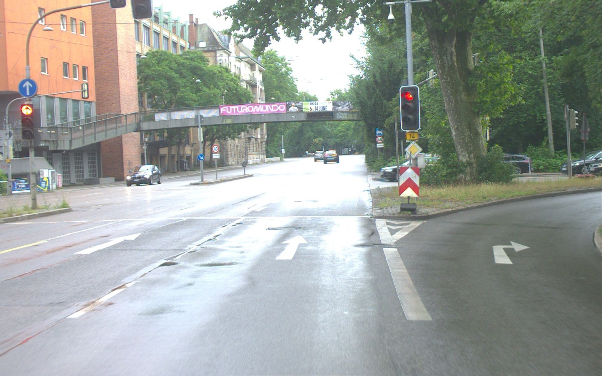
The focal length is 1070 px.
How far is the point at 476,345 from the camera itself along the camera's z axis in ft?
29.2

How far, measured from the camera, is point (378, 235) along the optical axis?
20869 millimetres

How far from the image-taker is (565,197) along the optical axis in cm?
3671

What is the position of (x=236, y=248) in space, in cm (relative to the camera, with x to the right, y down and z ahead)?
(-108, 111, 1844)

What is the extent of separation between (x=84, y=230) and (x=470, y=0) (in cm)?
2595

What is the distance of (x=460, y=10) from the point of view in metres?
44.4

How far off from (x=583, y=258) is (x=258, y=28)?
23648mm

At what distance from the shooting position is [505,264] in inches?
631

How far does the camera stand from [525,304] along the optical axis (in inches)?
452

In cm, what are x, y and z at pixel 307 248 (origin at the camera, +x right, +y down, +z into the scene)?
(15, 108, 1817)

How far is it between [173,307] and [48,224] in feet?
52.0

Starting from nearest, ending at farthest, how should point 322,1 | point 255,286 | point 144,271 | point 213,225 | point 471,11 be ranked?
point 255,286 → point 144,271 → point 213,225 → point 322,1 → point 471,11

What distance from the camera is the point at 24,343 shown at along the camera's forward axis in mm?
9011

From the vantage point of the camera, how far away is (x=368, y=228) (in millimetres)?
22566

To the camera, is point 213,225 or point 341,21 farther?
point 341,21

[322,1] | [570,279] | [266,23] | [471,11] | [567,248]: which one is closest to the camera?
[570,279]

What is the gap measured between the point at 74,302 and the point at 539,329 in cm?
497

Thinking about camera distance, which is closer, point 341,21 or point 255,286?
point 255,286

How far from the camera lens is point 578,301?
38.5 ft

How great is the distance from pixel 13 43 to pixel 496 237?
63975 mm

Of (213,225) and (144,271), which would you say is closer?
(144,271)

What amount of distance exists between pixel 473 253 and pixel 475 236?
378 cm

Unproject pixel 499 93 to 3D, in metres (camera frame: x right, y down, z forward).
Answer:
(8.58, -3.86, 46.15)
